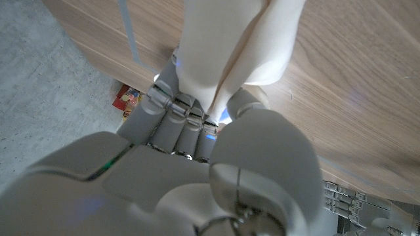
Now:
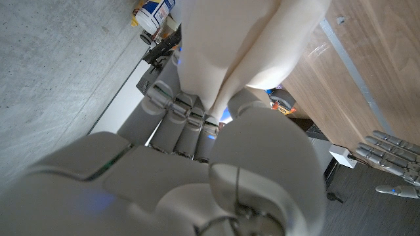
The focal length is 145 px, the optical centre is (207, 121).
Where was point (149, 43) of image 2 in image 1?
hidden
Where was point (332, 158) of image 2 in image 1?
hidden
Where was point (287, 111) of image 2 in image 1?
hidden
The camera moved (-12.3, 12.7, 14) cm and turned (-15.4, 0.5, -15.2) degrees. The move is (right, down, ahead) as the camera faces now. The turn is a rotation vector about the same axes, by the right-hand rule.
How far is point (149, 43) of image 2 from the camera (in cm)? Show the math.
Match in image 1: hidden, so can't triangulate
Estimated depth ≈ 94.8 cm
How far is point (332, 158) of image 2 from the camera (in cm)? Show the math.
Match in image 1: hidden, so can't triangulate
Estimated depth ≈ 194.8 cm
